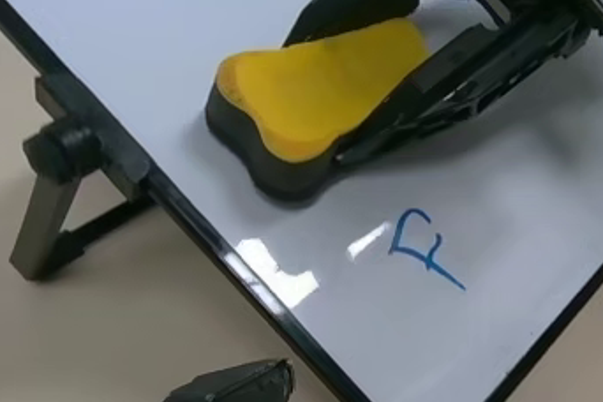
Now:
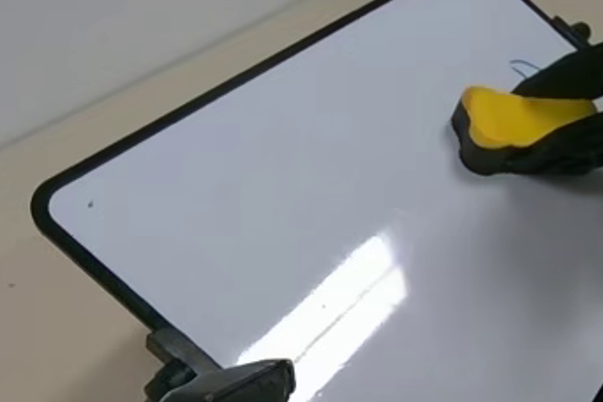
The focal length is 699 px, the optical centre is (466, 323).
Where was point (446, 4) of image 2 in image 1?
out of view
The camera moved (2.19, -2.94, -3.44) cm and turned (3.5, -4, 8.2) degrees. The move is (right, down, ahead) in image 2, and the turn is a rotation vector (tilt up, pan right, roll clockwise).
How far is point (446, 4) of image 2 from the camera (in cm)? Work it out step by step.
In image 1: out of view, so can't triangulate
Depth by eye ≈ 34.0 cm
